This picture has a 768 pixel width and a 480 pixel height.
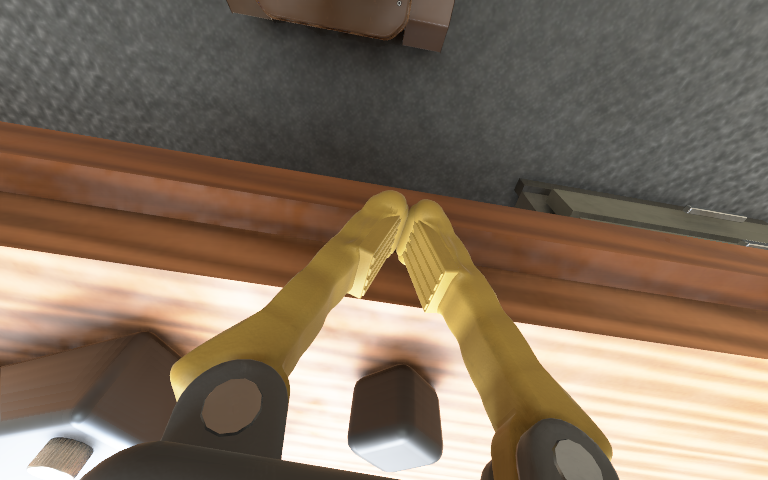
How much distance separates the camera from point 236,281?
17.6 centimetres

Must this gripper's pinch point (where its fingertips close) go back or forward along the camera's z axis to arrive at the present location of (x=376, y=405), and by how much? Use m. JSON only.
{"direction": "forward", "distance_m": 0.057}

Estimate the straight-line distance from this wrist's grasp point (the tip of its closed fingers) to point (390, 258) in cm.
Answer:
8.3

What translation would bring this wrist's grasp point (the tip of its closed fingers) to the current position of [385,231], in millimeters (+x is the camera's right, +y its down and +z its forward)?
(-8, 5, -29)

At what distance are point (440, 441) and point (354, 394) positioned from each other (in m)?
0.06

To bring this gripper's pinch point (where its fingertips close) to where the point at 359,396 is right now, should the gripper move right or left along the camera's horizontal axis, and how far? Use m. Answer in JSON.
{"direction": "left", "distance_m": 0.025}

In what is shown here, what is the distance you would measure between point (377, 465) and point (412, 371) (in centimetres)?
6.1

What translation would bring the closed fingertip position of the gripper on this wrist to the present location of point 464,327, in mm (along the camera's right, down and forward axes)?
(17, 35, -40)

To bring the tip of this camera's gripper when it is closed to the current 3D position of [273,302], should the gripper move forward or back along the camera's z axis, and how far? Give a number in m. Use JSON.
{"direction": "back", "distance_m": 0.062}

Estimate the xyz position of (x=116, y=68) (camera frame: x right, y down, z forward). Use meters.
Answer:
(-0.708, -0.454, 0.807)

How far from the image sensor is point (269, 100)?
2.737ft

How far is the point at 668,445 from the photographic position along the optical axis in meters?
0.27

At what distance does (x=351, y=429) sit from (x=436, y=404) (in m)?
0.06

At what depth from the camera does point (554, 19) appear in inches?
27.71

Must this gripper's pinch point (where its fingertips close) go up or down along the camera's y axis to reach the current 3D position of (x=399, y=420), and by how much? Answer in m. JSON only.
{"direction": "down", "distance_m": 0.113}

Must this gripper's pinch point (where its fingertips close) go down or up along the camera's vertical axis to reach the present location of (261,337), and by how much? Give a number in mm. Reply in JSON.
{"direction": "down", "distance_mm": 29}

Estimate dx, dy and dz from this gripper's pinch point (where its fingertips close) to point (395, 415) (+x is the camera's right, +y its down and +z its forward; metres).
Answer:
(-0.001, 0.112, 0.045)

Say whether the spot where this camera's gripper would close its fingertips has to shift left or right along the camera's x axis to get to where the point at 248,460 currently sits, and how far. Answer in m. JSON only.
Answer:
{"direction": "left", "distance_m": 0.025}

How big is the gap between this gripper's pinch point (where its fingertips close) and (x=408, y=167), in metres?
0.82

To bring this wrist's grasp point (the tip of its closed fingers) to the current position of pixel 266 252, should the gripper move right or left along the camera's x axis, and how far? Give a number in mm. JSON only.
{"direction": "left", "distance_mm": 85}
